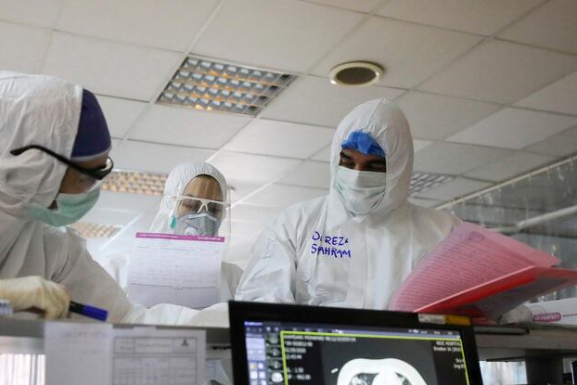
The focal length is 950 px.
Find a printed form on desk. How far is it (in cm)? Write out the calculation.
Location: (465, 266)
Opposite edges: (394, 292), (550, 255)
Size in pixels = √((550 − 394)² + (292 − 255)²) = 160 px
True size ≈ 28.2 cm
Distance from the camera = focal length × true size / size in pixels = 950 × 28.2 / 160 = 167.4 cm
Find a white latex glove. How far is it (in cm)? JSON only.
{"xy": [31, 294], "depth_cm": 145.4}
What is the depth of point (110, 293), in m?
2.024
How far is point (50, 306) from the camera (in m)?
1.464
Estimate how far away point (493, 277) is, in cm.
166.7
